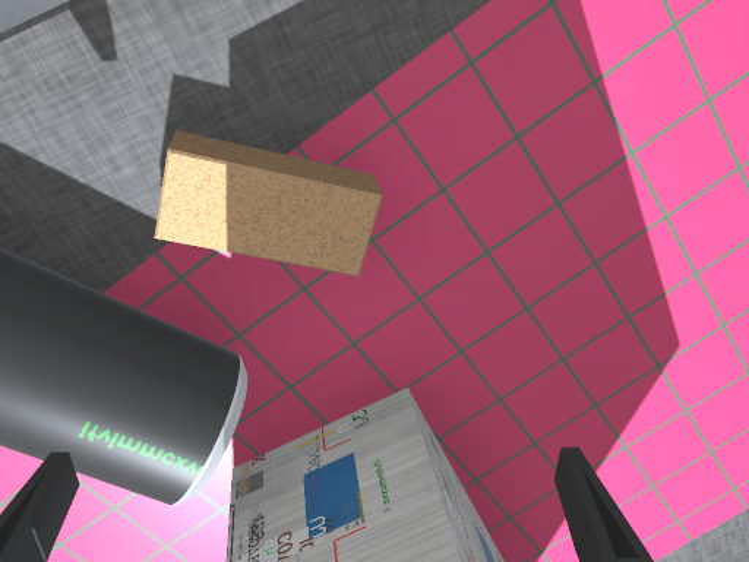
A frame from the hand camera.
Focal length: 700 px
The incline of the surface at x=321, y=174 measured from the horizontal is 89 deg.
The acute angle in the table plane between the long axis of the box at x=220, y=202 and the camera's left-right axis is 15 deg.
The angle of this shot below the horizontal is 62 deg.
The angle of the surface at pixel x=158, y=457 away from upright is 82 deg.
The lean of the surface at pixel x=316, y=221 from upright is 90 deg.
